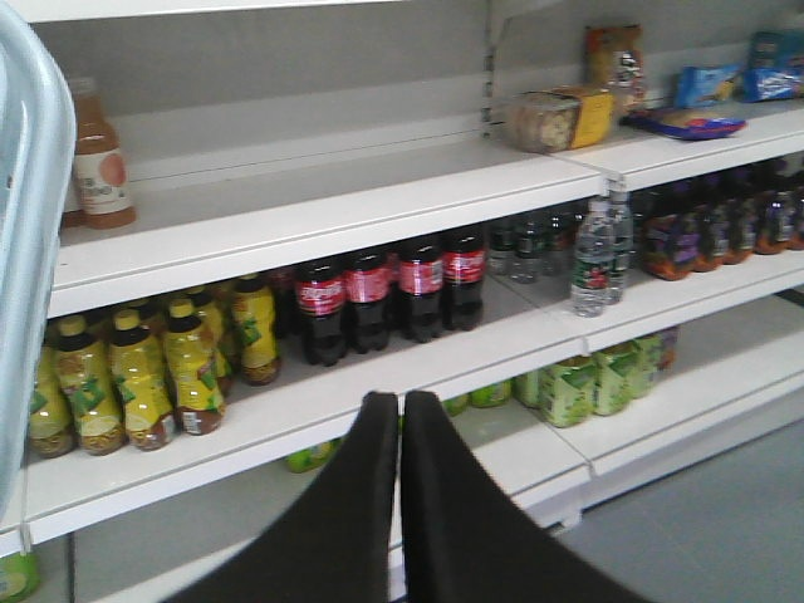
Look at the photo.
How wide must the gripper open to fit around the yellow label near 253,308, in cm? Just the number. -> 5.2
